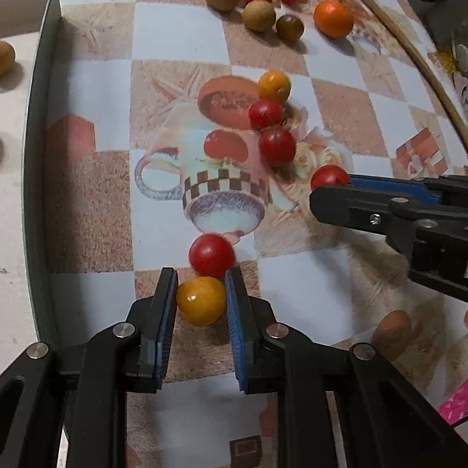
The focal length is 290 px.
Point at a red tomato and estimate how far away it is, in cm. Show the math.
Location: (211, 256)
Edges: (195, 272), (227, 241)
Apparent size = √((227 − 195)² + (272 − 241)²) = 45 px
Real size ≈ 2.1 cm
Distance from the camera = focal length × real size ÷ apparent size = 290 × 2.1 ÷ 45 = 13.5 cm
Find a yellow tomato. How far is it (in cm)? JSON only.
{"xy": [200, 300], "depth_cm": 11.1}
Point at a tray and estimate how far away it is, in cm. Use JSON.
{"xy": [40, 146], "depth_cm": 13.0}
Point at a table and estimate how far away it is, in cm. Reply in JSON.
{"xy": [107, 40], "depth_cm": 16.1}
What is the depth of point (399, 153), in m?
0.202
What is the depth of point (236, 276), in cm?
11.3
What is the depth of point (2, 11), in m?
0.131
